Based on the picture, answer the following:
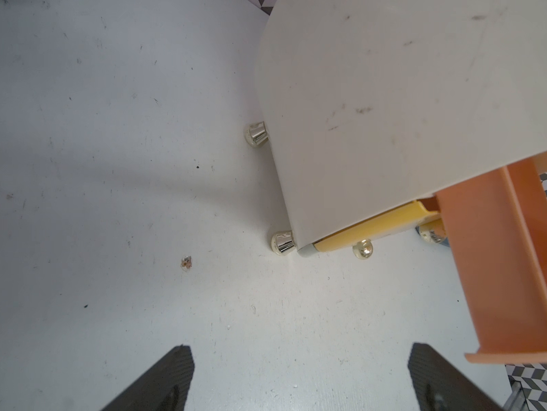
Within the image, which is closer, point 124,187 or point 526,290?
point 526,290

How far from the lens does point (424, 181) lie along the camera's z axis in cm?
11.4

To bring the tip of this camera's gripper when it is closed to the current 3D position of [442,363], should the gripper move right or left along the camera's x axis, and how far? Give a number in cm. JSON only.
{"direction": "right", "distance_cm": 5.3}

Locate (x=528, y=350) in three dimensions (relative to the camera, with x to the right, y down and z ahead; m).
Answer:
(0.116, 0.062, 0.096)

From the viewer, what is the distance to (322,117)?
15.5 centimetres

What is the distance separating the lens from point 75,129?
0.19m

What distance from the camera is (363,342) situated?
0.30 metres

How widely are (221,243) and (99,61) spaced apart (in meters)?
0.19

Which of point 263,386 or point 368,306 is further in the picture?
point 368,306

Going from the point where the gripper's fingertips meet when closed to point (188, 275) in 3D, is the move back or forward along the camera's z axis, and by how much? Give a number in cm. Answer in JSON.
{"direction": "forward", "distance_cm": 11.2}

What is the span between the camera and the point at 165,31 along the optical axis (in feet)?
0.88

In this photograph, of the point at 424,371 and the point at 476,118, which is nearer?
the point at 424,371

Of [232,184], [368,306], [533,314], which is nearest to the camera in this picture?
[533,314]

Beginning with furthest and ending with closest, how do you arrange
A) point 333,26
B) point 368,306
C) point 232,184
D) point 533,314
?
point 368,306 > point 232,184 > point 333,26 > point 533,314

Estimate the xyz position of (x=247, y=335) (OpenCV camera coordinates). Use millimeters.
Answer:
(-25, 117, 217)

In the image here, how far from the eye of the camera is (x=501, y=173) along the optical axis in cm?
10.0

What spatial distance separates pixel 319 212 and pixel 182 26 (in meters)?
0.27

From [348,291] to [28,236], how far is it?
0.32 meters

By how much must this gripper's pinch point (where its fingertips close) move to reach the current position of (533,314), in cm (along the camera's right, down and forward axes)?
(11.2, -0.9, 0.2)

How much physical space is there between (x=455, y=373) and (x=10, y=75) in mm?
307

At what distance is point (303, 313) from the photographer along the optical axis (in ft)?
0.85

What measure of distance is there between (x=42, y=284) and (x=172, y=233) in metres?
0.09

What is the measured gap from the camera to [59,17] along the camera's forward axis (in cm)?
21.3

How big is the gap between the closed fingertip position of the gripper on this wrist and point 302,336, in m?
0.18

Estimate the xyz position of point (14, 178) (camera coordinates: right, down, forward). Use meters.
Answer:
(-0.175, -0.017, 0.165)

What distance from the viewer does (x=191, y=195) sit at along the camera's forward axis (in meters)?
0.23

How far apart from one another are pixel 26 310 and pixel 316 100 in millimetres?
225
